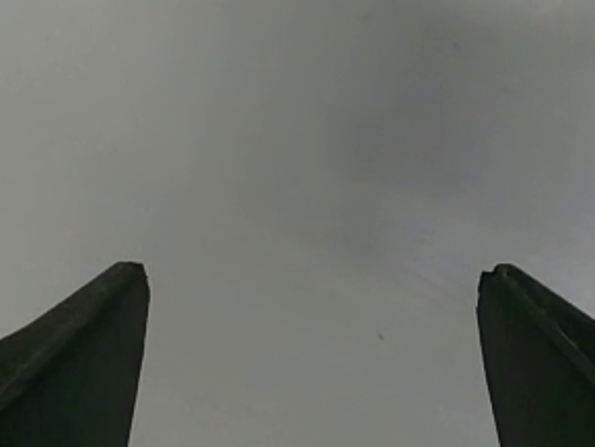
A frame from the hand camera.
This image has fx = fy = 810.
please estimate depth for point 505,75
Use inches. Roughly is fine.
10 inches
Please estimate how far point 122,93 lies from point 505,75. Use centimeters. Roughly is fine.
14 centimeters
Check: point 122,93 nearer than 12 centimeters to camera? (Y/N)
N
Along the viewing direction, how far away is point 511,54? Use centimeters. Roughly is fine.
25 centimeters
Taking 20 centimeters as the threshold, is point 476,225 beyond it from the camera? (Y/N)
Y
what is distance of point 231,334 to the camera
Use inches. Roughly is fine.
12 inches
